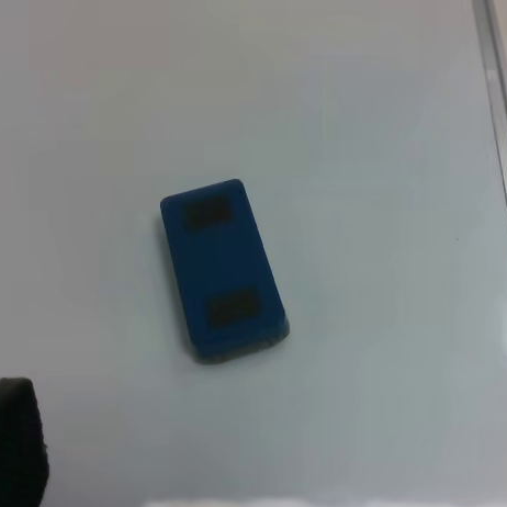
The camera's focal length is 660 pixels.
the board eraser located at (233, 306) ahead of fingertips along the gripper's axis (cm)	24.3
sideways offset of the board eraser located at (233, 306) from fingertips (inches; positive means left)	+1.8
